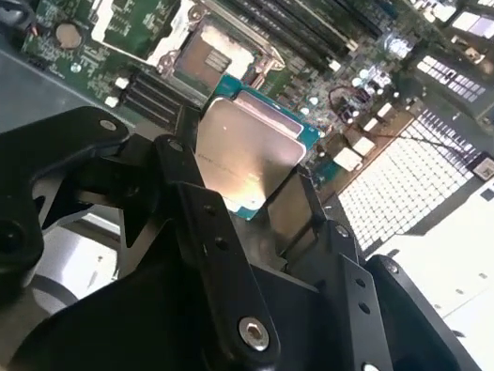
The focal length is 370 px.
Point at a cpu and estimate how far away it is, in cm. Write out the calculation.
Pixel: (248, 154)
Edges: (200, 122), (285, 177)
Size in the image = √((285 - 200)² + (177 - 122)²) = 101 px
Real size ≈ 4.0 cm
Distance from the camera = focal length · real size / size in the image = 370 · 4.0 / 101 = 14.7 cm
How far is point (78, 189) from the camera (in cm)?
9.6
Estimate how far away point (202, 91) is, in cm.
33.8
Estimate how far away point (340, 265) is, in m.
0.093
